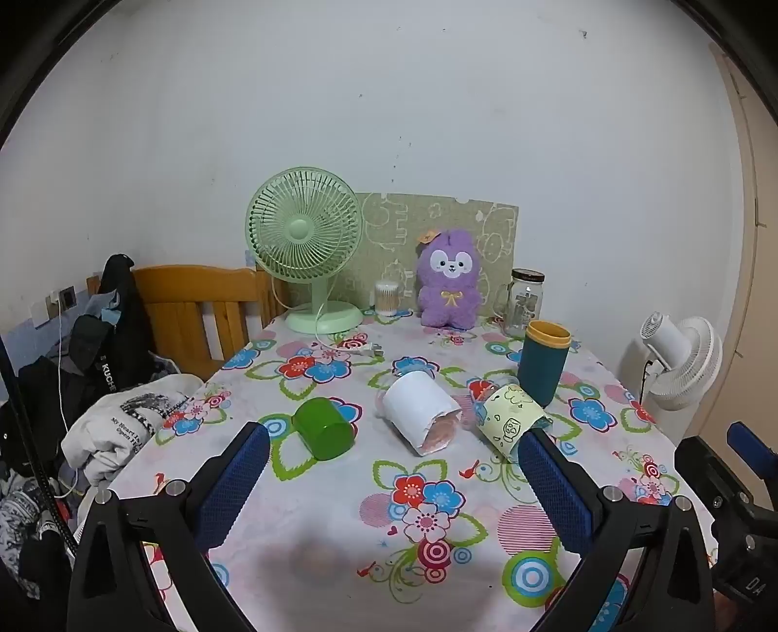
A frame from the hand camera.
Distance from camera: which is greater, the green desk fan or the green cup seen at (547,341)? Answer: I'd go with the green desk fan.
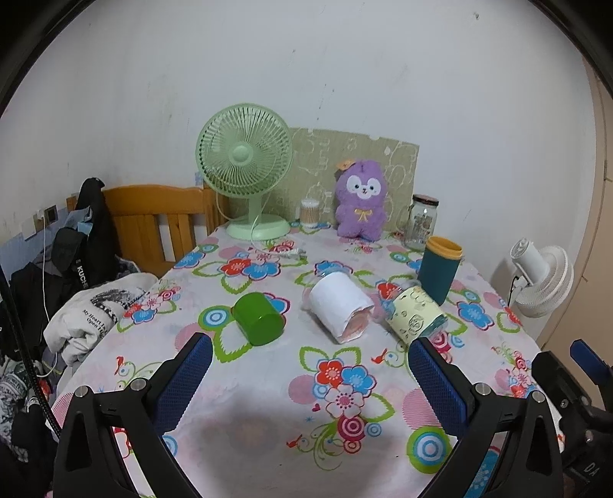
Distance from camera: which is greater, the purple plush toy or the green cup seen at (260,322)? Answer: I'd go with the purple plush toy.
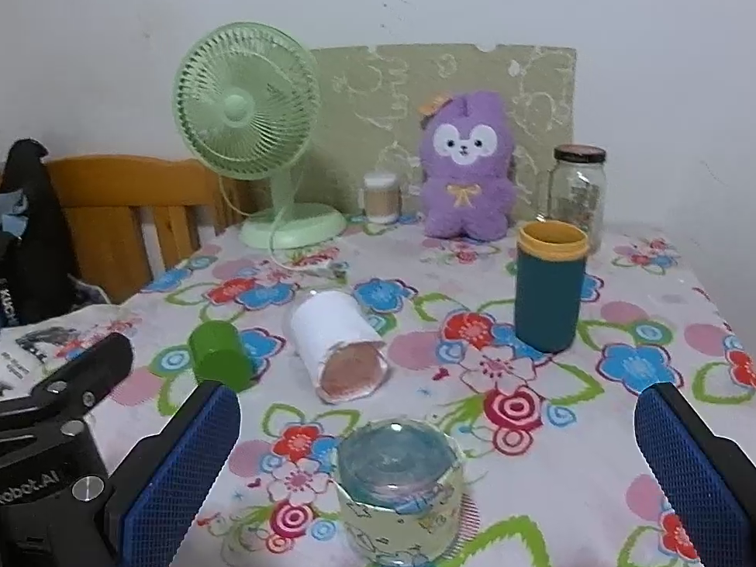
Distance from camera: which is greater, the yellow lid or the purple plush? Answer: I'd go with the purple plush.
